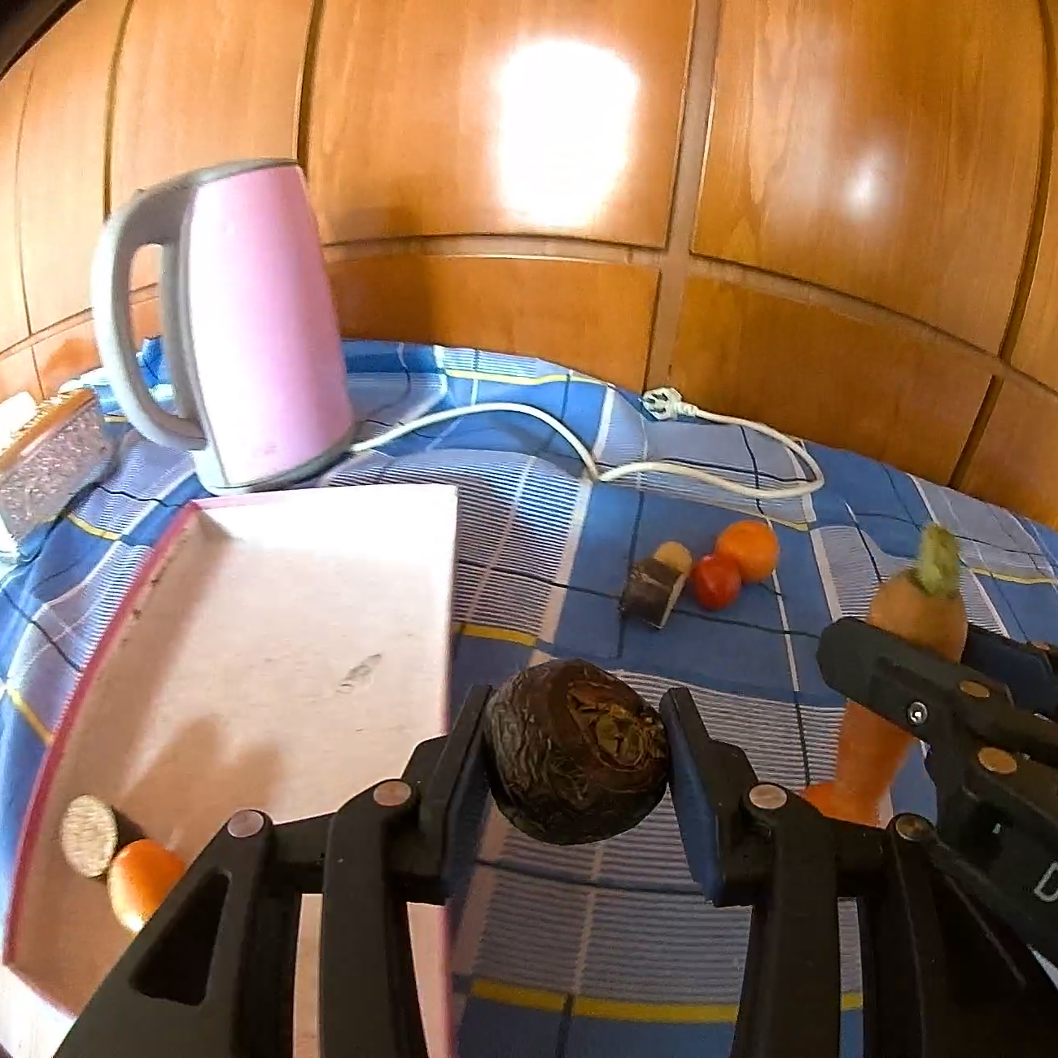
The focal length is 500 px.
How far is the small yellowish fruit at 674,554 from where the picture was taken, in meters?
That's 0.277 m.
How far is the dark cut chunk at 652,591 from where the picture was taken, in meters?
That's 0.246 m.
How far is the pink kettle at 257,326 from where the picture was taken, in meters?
That's 0.247 m.
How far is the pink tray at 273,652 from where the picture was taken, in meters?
That's 0.212 m.
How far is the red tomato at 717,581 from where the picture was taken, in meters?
That's 0.269 m.
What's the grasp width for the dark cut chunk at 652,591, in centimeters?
I'd put it at 2.6 cm.
